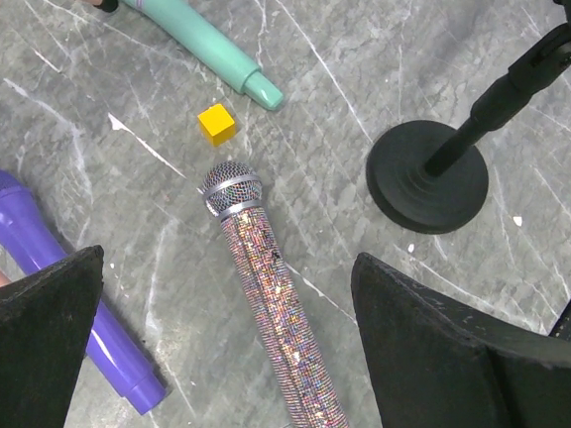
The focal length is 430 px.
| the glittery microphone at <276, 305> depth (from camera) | 0.327 m |
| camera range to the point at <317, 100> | 0.427 m |
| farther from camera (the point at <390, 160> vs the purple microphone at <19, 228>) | the point at <390, 160> |
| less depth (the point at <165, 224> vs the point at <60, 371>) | the point at <60, 371> |
